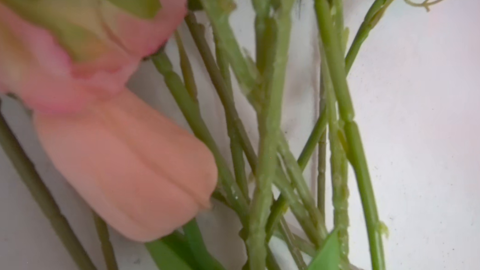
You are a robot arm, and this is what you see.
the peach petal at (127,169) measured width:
3.6 centimeters
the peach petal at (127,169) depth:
7.5 centimeters
